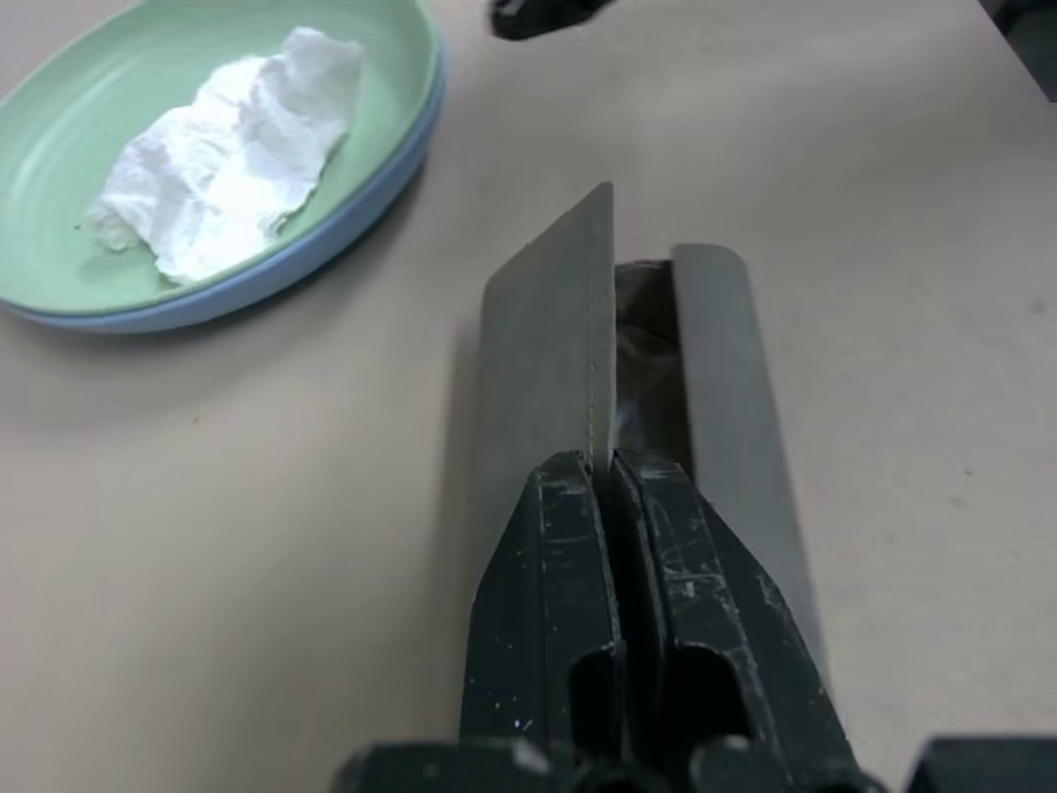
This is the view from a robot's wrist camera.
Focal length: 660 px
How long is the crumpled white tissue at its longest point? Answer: About 3.9in.
